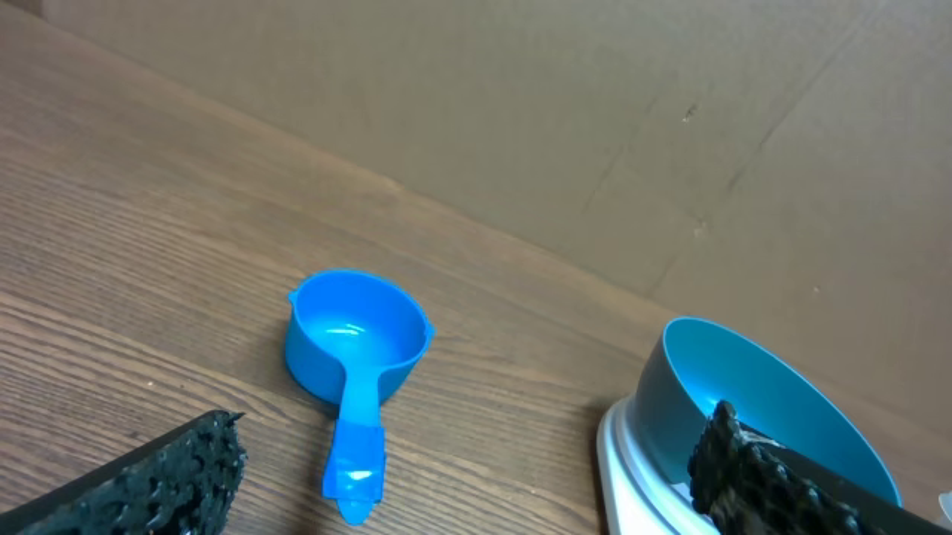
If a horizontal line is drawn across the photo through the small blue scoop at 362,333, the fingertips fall below it.
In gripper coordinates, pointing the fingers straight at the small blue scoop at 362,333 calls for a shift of 83 millimeters to the left and 122 millimeters down.
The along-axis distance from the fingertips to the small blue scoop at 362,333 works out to 219 millimeters.
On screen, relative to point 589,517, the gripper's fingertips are higher.
